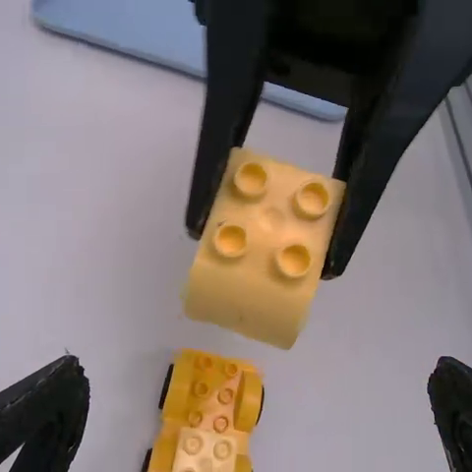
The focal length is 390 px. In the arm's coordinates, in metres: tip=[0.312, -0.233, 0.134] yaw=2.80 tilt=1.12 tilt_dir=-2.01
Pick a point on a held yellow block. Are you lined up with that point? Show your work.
Held yellow block: at (260, 246)
Going straight down, the gripper lands at: (205, 456)
Gap right in the image ≈ -0.003 m
Gap up in the image ≈ 0.026 m
Image right, in the arm's axes = (cos(yaw), sin(yaw)) = (cos(2.80), sin(2.80)) = (-0.942, 0.335)
Image up, in the arm's axes = (-sin(yaw), cos(yaw)) = (-0.335, -0.942)
Move = gap right × image right + gap up × image up = -0.003 × (-0.942, 0.335) + 0.026 × (-0.335, -0.942) = (-0.006, -0.025) m
Goal = tip + move = (0.312, -0.233) + (-0.006, -0.025) = (0.306, -0.258) m
Length of the move = √((-0.006)² + (-0.025)²) = 0.026 m
Lined up (within 0.02 m)? 0.026 ≥ 0.02, so no
